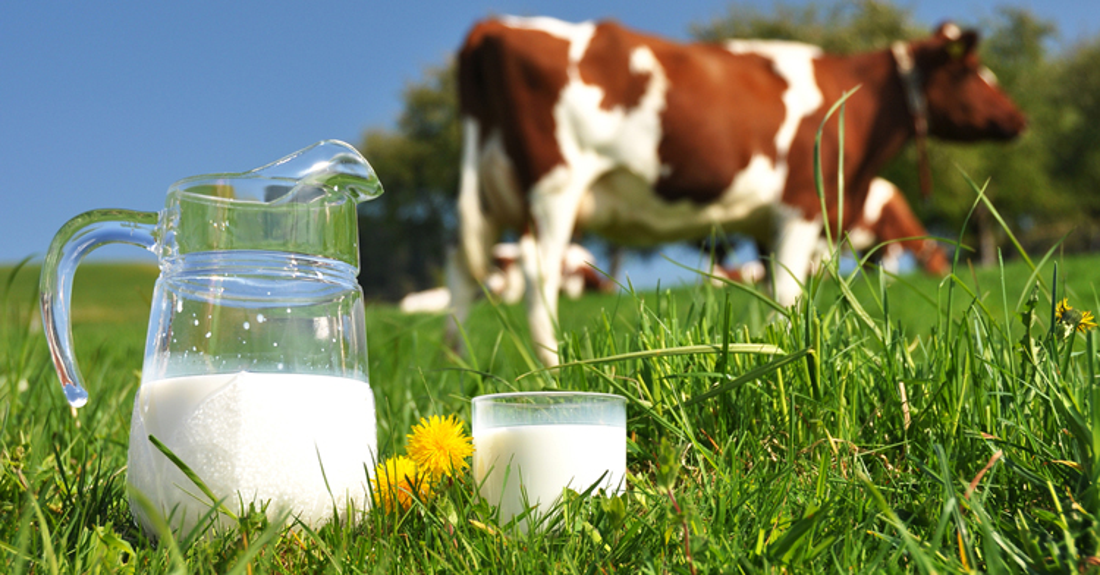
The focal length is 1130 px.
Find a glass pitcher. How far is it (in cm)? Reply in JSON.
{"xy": [241, 341], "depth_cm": 64.1}
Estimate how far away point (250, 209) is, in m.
0.643
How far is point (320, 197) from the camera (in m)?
0.658
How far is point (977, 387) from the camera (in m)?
0.666
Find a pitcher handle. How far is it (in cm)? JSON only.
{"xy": [63, 275], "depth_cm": 65.3}
